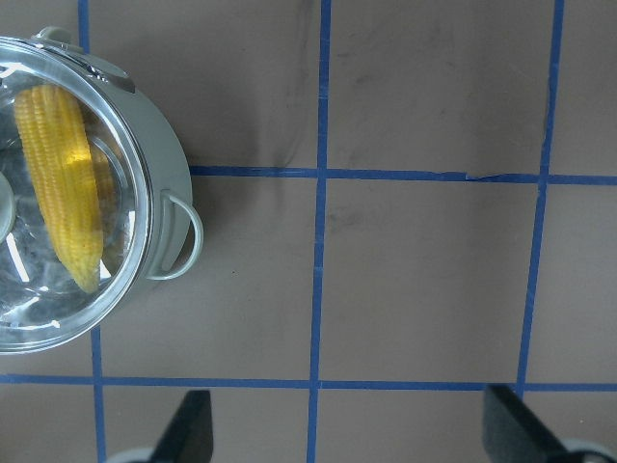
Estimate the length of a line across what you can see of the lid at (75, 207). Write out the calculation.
Actual size ≈ 20.5 cm
Endpoints: (75, 67), (75, 336)
Apparent size = 336 − 67 = 269 px
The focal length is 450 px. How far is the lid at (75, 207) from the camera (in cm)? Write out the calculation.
Depth = focal length × actual size / apparent size = 450 × 20.5 / 269 = 34.3 cm
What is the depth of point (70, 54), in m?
0.340
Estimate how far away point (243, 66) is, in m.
0.451
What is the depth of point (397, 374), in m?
0.506
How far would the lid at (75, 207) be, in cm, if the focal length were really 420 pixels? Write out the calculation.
Depth = focal length × actual size / apparent size = 420 × 20.5 / 269 = 32.0 cm
